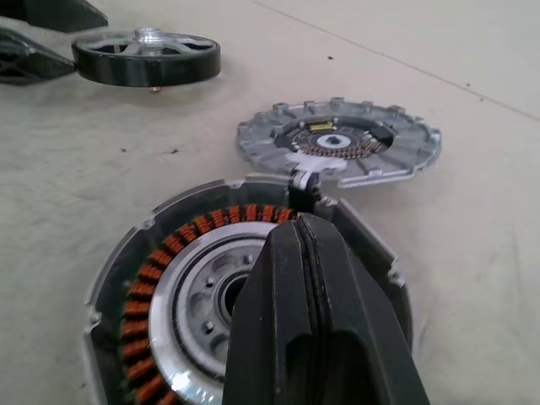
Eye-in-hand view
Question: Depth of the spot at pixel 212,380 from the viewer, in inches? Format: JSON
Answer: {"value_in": 3.5}

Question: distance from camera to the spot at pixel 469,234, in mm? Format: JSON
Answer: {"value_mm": 139}

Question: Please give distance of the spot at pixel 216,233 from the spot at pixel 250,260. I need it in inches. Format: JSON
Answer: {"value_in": 0.6}

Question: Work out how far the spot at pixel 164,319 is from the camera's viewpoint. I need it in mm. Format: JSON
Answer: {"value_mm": 97}

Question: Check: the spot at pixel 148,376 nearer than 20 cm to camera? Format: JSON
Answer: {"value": true}

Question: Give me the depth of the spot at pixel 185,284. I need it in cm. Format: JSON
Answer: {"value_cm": 10.4}

